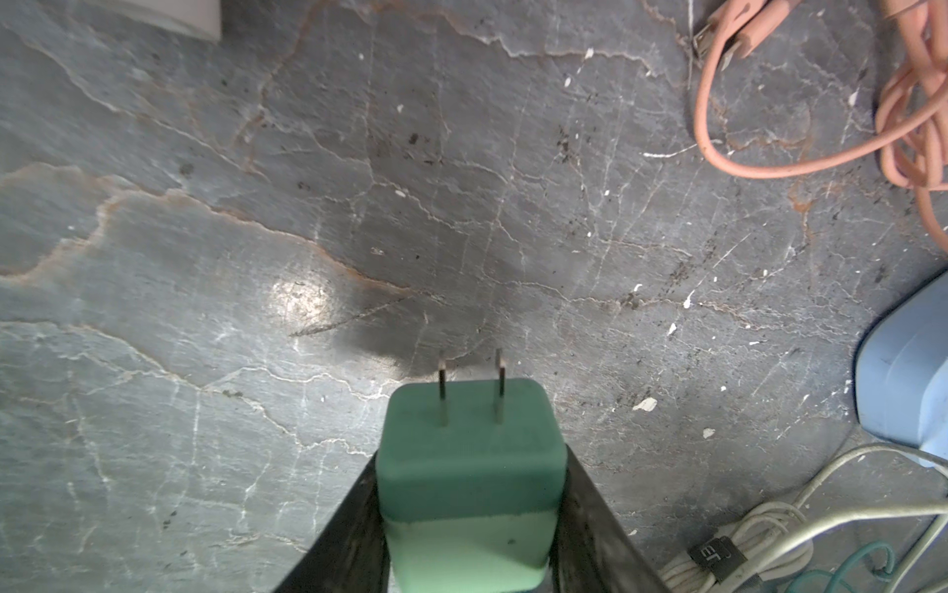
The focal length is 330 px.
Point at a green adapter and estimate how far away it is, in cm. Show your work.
Pixel: (472, 449)
Edge pixels: (377, 479), (564, 479)
Size in pixels = 564 - 377 = 187 px
Actual size ≈ 4.0 cm
Depth = focal length * actual size / size in pixels = 330 * 4.0 / 187 = 7.1 cm
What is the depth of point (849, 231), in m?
0.154
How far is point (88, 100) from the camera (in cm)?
8.0
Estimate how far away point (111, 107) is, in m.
0.082
